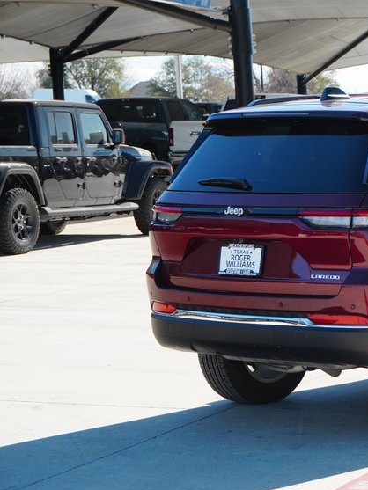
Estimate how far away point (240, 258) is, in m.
9.389
